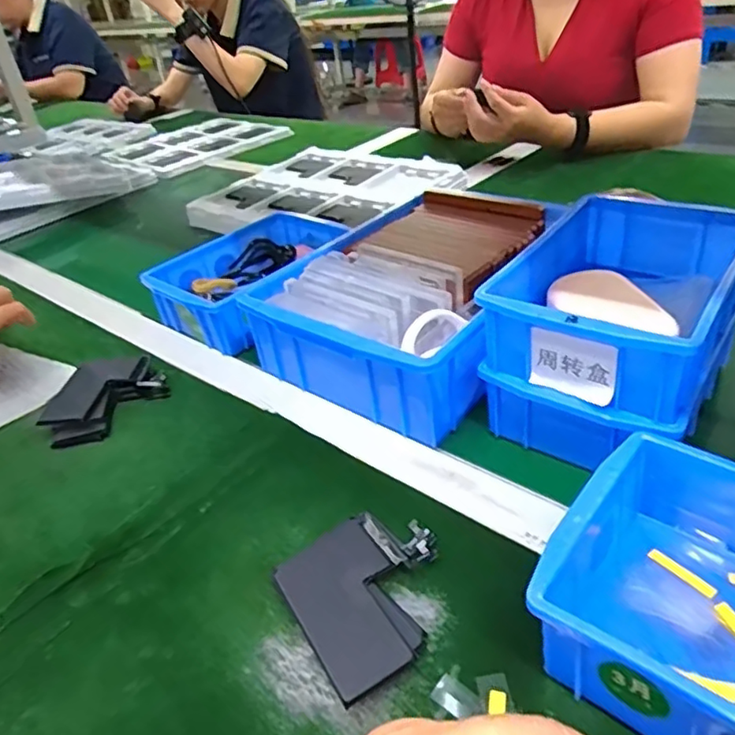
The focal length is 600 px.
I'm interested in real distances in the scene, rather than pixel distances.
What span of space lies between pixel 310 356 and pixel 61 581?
0.227m

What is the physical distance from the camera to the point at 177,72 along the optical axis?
1827 mm

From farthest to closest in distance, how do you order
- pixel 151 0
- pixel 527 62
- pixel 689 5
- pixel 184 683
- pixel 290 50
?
pixel 290 50, pixel 151 0, pixel 527 62, pixel 689 5, pixel 184 683

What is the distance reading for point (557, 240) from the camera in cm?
45.2

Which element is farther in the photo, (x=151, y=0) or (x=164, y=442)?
(x=151, y=0)

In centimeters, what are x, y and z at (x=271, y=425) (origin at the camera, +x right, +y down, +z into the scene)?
(-7.6, 4.6, 48.5)

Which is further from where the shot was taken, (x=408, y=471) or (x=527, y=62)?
(x=527, y=62)

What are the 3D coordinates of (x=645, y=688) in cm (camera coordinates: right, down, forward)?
(11.6, 13.4, 26.2)

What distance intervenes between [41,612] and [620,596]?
0.332 m

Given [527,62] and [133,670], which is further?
[527,62]

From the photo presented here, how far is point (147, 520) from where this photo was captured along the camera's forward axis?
0.418 m

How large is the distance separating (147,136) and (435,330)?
1.314m

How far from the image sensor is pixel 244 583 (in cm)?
37.2

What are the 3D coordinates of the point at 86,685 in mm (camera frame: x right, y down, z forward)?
(-148, 167, 328)

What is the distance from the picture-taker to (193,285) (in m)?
0.638

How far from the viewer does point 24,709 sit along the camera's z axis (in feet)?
1.068

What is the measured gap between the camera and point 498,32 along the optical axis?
3.461 feet

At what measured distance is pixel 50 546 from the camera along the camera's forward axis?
40.9cm

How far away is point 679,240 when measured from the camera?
0.473m

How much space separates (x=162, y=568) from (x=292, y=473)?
0.105 meters

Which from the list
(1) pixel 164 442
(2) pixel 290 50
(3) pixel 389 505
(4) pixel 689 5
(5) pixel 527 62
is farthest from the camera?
(2) pixel 290 50

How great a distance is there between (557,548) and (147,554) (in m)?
0.258

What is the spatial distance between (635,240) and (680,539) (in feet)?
0.809
